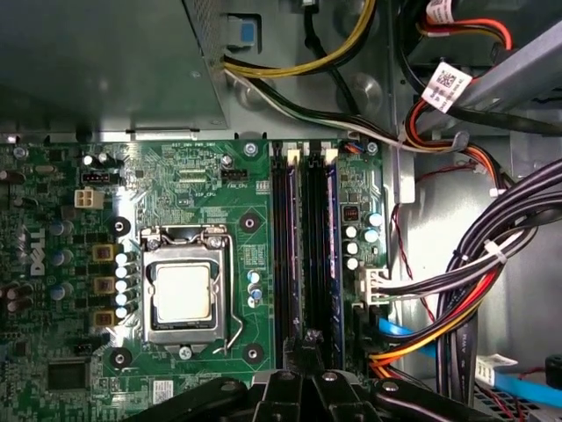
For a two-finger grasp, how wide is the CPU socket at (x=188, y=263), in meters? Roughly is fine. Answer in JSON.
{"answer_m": 0.05}

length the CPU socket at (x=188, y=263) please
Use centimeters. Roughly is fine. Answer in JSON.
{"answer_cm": 7}

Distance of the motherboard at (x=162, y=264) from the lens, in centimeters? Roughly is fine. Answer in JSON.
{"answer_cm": 20}

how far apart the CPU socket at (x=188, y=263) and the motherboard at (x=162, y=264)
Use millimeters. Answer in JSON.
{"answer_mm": 14}

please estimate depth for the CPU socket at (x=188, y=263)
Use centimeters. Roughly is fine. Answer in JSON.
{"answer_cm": 20}

